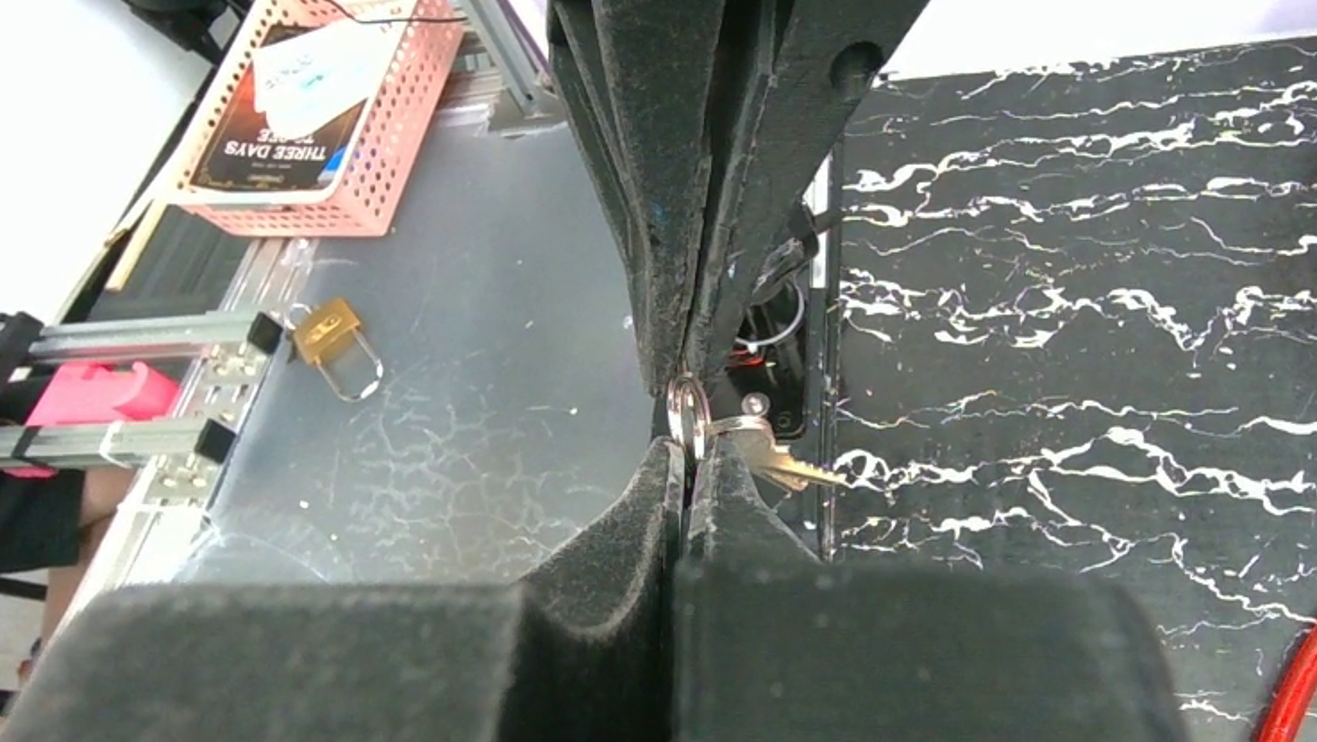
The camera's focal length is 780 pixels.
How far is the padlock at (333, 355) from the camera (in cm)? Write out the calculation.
True size ~ 4.9 cm
Endpoints: (314, 365), (365, 340)
Size in the image = sqrt((365 - 314)**2 + (365 - 340)**2) = 57 px
Distance = focal length * true size / size in the image = 780 * 4.9 / 57 = 67.1 cm
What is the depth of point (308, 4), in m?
0.82
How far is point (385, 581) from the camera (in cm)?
55.3
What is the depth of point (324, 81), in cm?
76.7
